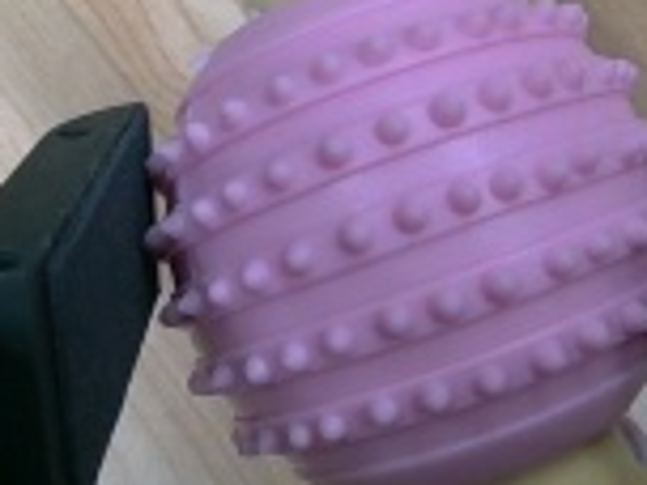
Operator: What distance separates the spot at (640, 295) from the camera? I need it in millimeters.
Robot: About 85 mm from the camera.
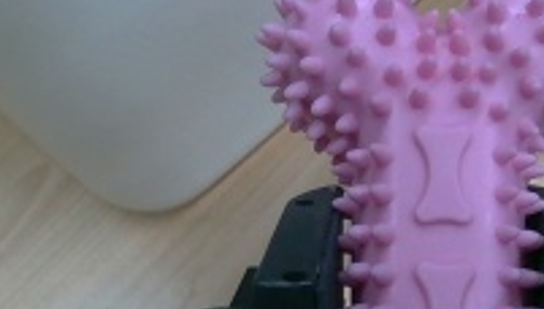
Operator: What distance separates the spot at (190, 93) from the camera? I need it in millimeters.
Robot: About 208 mm from the camera.
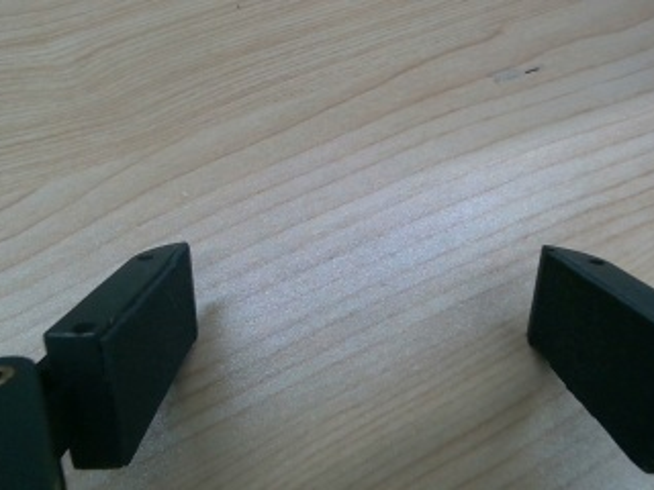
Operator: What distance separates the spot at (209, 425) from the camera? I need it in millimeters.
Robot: About 94 mm from the camera.
